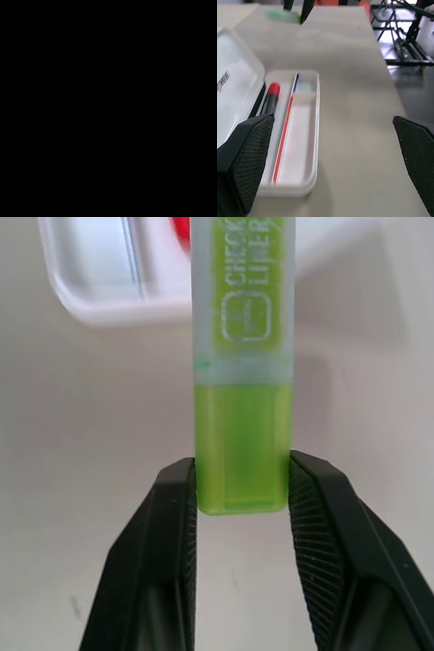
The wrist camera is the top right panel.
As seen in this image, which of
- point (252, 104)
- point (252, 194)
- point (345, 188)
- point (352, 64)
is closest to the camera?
point (252, 194)

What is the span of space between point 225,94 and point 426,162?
206 millimetres

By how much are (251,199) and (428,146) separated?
0.07 metres

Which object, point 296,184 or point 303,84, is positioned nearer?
point 296,184

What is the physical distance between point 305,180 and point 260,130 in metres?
0.12

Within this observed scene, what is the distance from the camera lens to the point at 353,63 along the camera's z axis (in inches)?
13.96

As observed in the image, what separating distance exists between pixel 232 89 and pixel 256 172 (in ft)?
0.57

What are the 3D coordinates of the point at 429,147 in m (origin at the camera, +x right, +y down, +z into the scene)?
(0.042, 0.016, 0.071)

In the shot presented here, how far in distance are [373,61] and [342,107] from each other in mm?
158

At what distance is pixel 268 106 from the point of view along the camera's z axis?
0.24 metres

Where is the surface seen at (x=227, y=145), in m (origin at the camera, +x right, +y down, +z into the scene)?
(-0.036, 0.013, 0.064)

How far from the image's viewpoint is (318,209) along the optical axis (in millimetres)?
158

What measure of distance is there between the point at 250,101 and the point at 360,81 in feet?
0.60

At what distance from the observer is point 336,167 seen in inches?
7.40

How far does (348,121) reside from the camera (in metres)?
0.24

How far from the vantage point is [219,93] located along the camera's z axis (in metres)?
0.19

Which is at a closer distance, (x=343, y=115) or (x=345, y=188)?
(x=345, y=188)

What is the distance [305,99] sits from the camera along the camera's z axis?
10.64 inches

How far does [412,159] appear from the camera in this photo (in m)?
0.08

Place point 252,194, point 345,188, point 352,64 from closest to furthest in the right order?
1. point 252,194
2. point 345,188
3. point 352,64

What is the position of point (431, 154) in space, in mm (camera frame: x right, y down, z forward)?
(42, 18, 70)

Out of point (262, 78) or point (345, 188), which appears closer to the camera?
point (345, 188)

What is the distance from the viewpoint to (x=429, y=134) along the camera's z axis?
73mm
